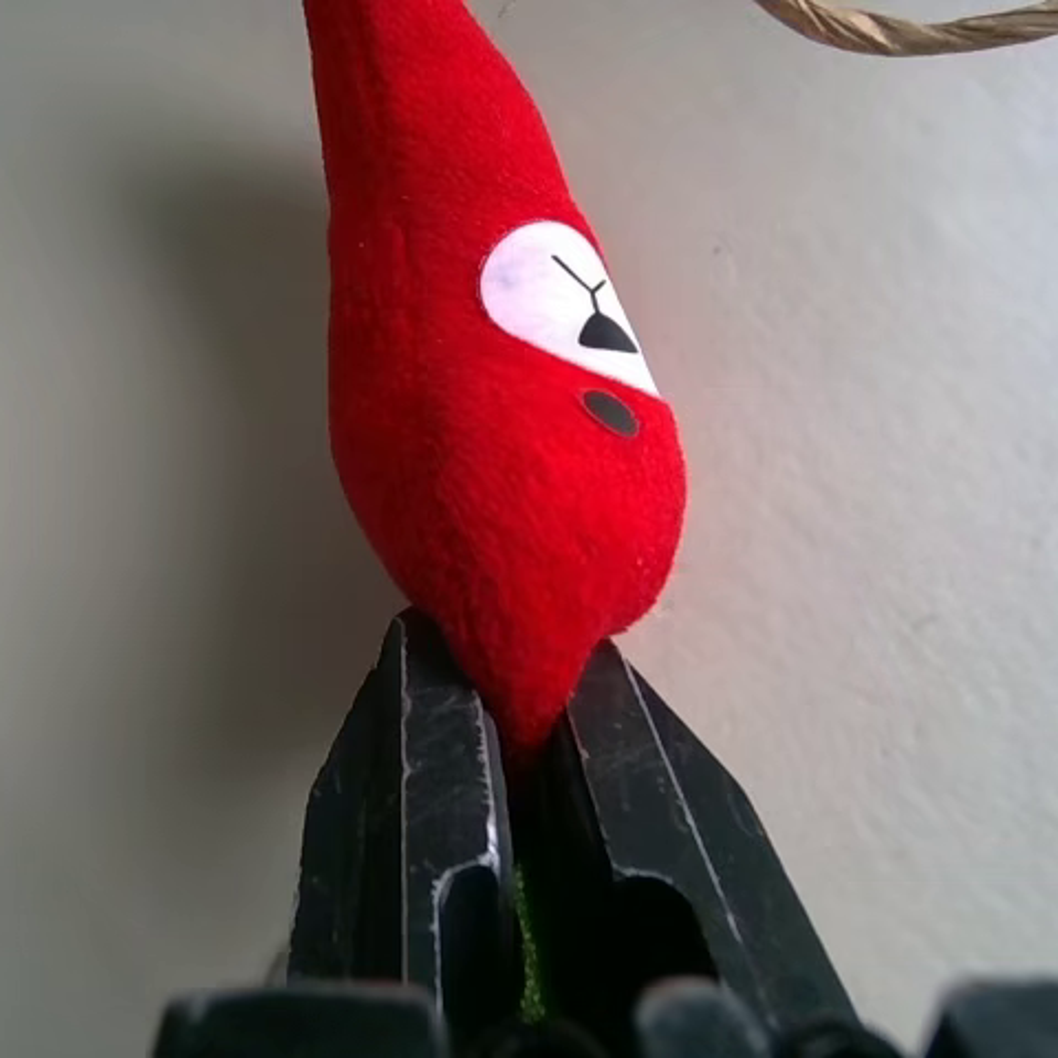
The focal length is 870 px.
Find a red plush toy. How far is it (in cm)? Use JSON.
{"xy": [503, 430], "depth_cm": 8.3}
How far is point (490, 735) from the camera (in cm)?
6.9
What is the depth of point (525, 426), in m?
0.08
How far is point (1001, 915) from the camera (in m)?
0.11
